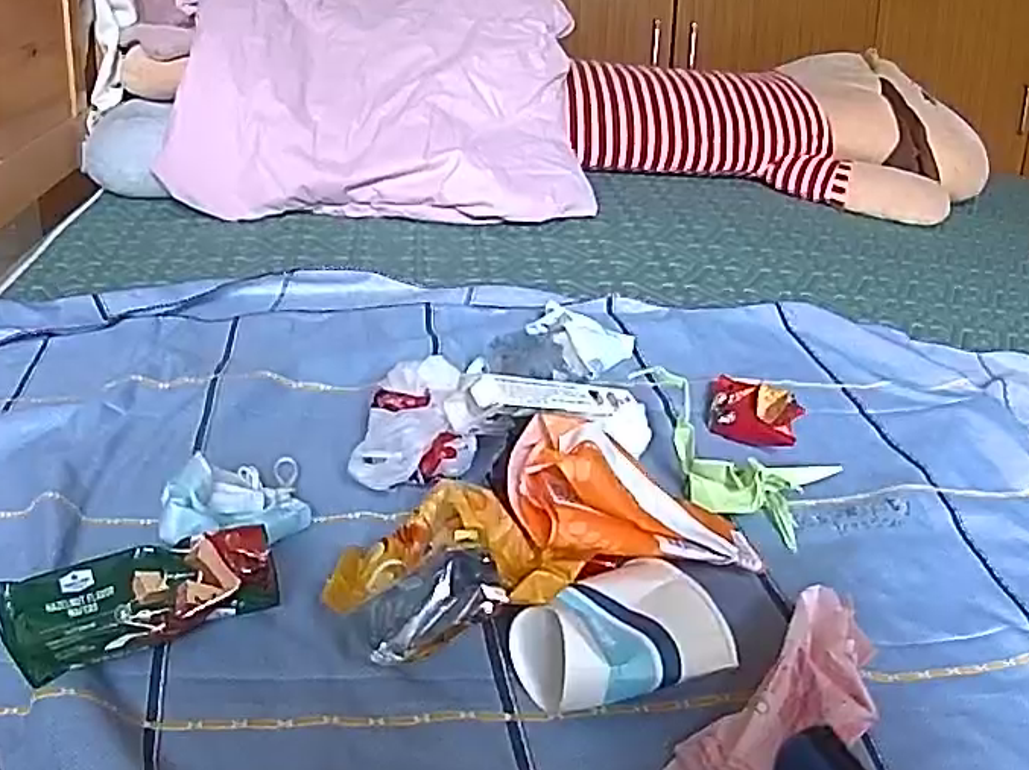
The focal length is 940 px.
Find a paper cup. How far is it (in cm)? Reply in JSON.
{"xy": [619, 658], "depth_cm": 39.6}
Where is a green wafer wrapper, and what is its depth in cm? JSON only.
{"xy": [132, 617], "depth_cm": 43.6}
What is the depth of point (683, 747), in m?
0.39
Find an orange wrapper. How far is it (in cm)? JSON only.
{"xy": [588, 488], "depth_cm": 43.7}
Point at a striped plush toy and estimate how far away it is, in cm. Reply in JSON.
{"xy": [771, 131], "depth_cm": 114.3}
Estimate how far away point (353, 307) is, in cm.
79.0
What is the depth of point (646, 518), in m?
0.45
